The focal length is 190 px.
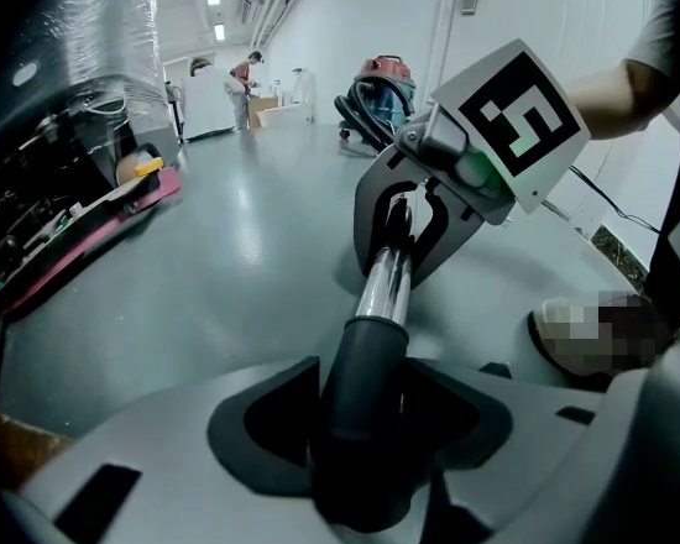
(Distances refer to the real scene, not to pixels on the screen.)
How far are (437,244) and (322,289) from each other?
0.412 feet

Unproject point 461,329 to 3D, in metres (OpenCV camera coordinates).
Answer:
(0.129, 0.063, 0.170)

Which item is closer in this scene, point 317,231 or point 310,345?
point 310,345

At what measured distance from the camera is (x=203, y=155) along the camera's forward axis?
0.690 metres

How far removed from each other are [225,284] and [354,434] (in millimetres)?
204

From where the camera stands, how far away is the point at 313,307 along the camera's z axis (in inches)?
7.42

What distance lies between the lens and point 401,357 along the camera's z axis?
92 millimetres

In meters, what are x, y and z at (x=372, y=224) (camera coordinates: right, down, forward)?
(0.027, -0.040, 0.150)

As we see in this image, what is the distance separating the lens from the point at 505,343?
0.155m

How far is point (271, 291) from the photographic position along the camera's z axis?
0.658 ft

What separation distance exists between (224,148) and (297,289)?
96.3 centimetres

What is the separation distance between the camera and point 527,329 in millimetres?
163

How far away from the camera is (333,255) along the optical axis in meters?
0.243

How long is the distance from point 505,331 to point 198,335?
332 mm

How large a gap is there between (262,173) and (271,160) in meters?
0.147

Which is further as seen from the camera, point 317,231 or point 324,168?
point 324,168

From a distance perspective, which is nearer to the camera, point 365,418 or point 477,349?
point 365,418

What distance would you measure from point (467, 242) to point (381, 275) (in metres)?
0.250

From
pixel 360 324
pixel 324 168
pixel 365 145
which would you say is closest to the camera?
pixel 360 324

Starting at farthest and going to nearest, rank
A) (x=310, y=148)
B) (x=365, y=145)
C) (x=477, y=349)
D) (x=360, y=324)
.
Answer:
(x=365, y=145) > (x=310, y=148) > (x=477, y=349) > (x=360, y=324)

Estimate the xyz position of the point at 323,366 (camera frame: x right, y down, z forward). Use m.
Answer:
(-0.015, 0.082, 0.152)

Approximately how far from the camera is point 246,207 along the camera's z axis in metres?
0.329

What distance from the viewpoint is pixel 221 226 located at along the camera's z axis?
0.283 m
